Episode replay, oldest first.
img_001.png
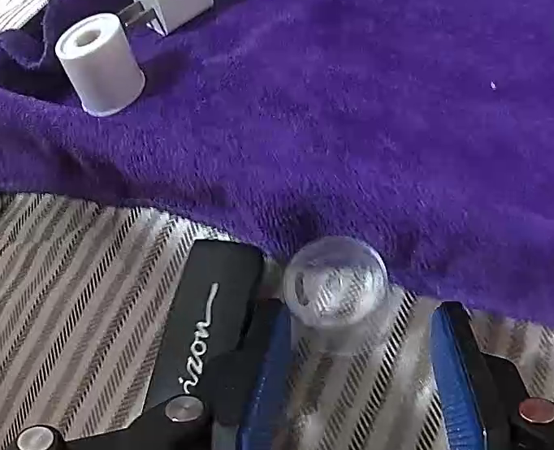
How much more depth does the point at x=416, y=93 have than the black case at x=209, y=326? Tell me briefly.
Approximately 5.3 cm.
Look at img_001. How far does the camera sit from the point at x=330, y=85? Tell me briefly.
Approximately 18.0 cm.
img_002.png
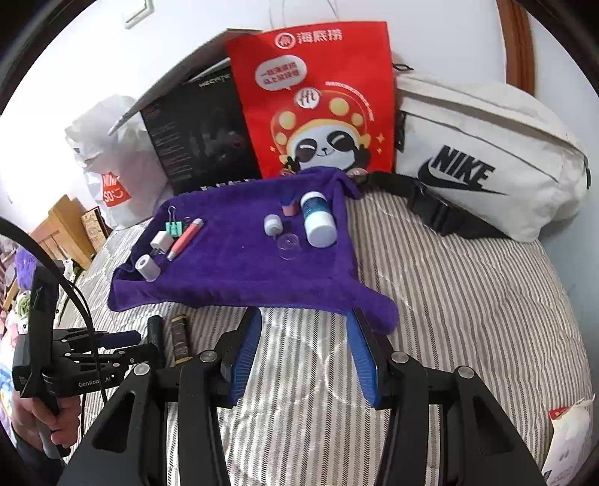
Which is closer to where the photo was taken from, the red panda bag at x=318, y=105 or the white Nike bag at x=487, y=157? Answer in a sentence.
The white Nike bag is closer.
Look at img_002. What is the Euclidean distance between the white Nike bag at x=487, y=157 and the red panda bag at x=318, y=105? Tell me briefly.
roughly 24.4 cm
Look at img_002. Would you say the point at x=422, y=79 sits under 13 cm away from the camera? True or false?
False.
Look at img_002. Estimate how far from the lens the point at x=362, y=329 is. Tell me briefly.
Maybe 9.4 cm.
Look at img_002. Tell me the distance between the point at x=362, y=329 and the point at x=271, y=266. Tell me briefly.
Roughly 18.8 cm.
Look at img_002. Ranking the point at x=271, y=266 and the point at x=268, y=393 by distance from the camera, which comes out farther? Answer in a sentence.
The point at x=271, y=266 is further.
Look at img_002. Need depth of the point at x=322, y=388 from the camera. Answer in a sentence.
The depth is 17.2 cm.
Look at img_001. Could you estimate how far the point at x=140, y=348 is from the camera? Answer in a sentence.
It's about 14.0 cm away.
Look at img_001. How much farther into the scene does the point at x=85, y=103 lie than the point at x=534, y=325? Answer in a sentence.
The point at x=85, y=103 sits 6.8 cm further back.
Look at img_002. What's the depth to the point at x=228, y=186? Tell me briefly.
Around 36.6 cm.
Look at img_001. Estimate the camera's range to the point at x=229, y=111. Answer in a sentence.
I'd say 18.0 cm.
